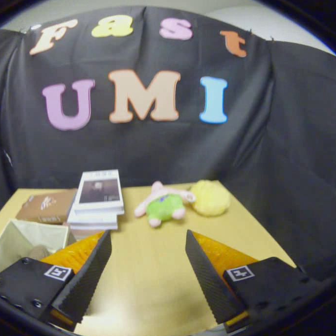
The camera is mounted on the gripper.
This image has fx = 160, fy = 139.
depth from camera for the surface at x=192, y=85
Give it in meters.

0.791 meters

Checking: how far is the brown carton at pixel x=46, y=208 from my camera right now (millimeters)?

465 millimeters

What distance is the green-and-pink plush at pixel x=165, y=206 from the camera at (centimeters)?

52.9 centimeters

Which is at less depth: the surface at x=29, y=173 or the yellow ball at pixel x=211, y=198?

the yellow ball at pixel x=211, y=198

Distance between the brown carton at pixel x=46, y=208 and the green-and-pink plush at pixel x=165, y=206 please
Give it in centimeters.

45.9 centimeters

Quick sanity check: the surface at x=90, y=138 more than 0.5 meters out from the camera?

yes

